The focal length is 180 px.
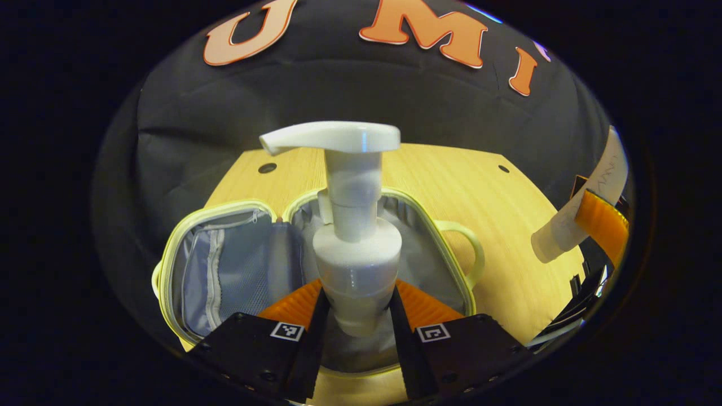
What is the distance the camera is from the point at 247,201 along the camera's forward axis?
0.281m

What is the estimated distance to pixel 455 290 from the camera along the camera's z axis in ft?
0.611

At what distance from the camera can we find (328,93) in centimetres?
39.1

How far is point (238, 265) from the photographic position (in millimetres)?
229

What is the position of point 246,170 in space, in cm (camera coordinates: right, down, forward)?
(-34.9, -13.0, 46.2)

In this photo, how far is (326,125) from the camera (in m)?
0.057

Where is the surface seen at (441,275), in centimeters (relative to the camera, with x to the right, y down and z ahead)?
(11.0, 10.5, 21.3)

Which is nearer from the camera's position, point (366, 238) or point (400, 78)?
point (366, 238)

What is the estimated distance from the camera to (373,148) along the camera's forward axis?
6.2 centimetres

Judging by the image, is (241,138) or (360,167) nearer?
(360,167)

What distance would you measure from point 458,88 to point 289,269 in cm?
67.5

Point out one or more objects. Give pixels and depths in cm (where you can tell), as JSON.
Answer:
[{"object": "suitcase", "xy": [316, 265]}, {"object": "worktop", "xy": [451, 174], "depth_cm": 48.9}, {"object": "white pump bottle", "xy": [354, 225], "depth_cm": 8.3}]

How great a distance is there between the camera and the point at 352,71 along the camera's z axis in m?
0.337

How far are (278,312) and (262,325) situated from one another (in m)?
0.023

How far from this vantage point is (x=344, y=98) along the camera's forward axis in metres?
0.413

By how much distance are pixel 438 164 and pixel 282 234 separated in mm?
503

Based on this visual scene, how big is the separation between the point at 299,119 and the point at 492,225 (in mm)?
607

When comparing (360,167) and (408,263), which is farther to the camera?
(408,263)
